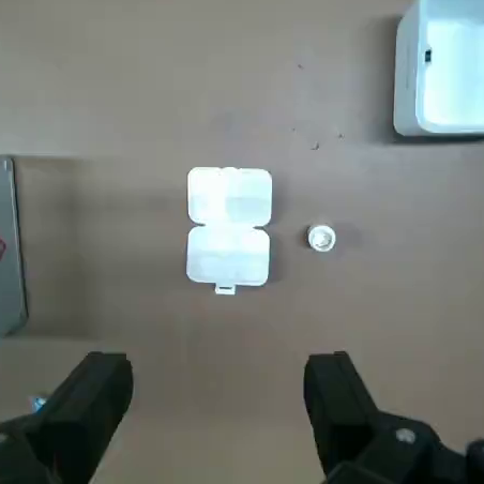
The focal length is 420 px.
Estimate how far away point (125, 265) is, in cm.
59.3
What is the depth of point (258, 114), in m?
0.539
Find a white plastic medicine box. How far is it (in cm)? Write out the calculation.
Position in the image: (228, 199)
Opposite edges: (228, 294), (230, 168)
Apparent size = √((230 − 228)² + (294 − 168)²) = 126 px
Actual size ≈ 16.4 cm
Distance from the camera = focal length × actual size / apparent size = 420 × 16.4 / 126 = 54.7 cm
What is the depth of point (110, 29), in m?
0.540
